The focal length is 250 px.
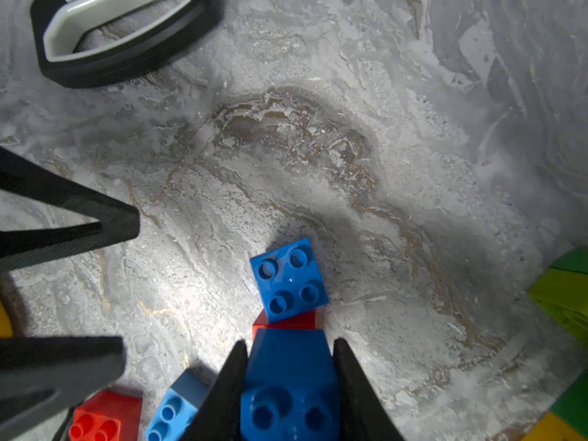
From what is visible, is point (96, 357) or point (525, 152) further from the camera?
point (525, 152)

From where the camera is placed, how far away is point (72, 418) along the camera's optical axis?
0.168m

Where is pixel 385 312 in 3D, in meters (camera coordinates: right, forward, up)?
(0.056, 0.154, -0.053)

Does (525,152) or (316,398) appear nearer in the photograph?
(316,398)

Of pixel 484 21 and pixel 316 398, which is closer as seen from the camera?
pixel 316 398

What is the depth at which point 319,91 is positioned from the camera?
0.161 metres

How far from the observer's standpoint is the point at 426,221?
153mm

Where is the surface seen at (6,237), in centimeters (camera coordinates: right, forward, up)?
(-13.0, 11.0, -0.7)

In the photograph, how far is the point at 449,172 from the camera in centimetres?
15.2

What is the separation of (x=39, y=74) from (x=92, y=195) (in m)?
0.160

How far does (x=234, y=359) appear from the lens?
83 mm

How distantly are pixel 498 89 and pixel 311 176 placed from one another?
123 millimetres

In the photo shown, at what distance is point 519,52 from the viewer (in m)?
0.150

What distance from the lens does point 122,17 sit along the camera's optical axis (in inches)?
6.87

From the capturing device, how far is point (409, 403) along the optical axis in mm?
152

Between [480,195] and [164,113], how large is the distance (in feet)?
0.693

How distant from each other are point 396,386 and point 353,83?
178 mm

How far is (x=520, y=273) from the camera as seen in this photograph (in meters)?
0.147

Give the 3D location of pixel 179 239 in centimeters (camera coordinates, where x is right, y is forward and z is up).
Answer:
(-7.8, 16.8, -1.2)

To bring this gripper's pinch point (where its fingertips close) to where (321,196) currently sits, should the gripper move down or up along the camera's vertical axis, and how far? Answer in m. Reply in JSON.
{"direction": "up", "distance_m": 0.063}

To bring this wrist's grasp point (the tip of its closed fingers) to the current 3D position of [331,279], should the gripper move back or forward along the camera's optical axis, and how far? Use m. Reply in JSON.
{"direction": "forward", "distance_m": 0.062}

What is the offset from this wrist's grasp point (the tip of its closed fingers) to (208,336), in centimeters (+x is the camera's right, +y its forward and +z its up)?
(-5.6, 6.9, -2.3)

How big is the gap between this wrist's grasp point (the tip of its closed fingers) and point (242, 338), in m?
0.077

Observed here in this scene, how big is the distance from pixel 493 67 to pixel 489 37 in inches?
0.70

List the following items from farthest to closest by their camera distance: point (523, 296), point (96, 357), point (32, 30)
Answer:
point (32, 30) > point (523, 296) > point (96, 357)

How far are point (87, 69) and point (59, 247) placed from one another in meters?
0.119

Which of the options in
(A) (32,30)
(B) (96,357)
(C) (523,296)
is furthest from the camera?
(A) (32,30)
